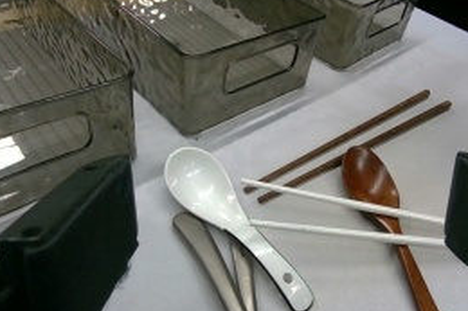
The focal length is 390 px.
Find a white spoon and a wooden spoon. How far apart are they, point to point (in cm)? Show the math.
White spoon: pixel (198, 182), depth ≈ 27.2 cm
Wooden spoon: pixel (368, 182), depth ≈ 28.9 cm
Difference across the image ≈ 12.3 cm
Depth difference = 28.9 − 27.2 = 1.7 cm
Straight-line distance = √(difference across the image² + depth difference²) = √(12.3² + 1.7²) = 12.4 cm
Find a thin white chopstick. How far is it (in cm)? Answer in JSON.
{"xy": [362, 205], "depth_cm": 27.7}
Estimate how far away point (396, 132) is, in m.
0.36
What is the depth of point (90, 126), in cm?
24.7
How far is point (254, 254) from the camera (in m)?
0.24
